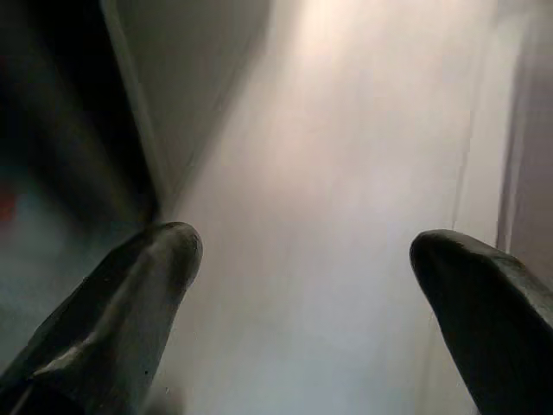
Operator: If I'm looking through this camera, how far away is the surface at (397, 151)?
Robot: About 0.853 m
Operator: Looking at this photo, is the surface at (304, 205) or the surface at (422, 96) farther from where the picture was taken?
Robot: The surface at (422, 96)
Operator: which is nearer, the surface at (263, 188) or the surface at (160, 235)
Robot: The surface at (160, 235)
